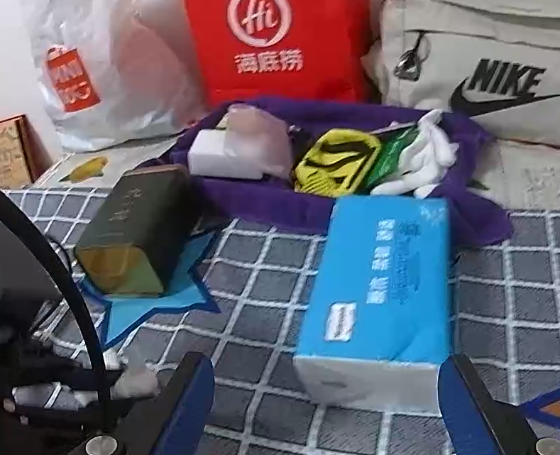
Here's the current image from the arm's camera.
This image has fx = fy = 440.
What depth does the camera see the grey Nike bag at (509, 79) at (centimetres)?

44.1

camera distance: the point at (101, 300) less than the red paper bag at (275, 15)?

yes

How far does the purple cloth at (261, 192) lie from the point of view of this shot (centimetres)?

41.1

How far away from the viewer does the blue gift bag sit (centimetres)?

not found

quick q: the blue tissue pack under 40 centimetres from the cam?

yes

